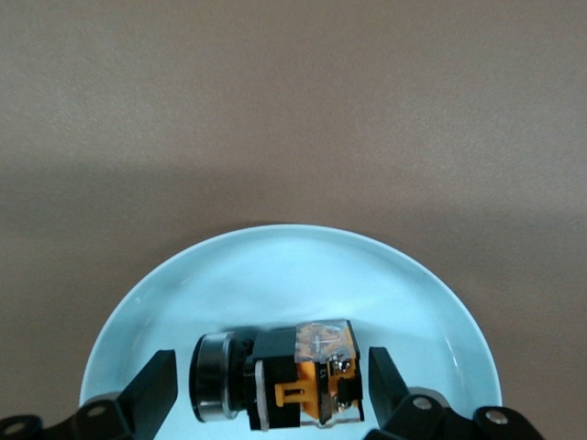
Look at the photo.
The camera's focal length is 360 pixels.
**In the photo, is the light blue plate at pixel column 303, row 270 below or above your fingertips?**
above

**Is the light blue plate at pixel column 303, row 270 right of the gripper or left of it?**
right

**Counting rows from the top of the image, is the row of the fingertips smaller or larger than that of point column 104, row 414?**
smaller

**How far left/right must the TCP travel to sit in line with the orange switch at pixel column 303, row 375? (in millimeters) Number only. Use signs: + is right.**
13

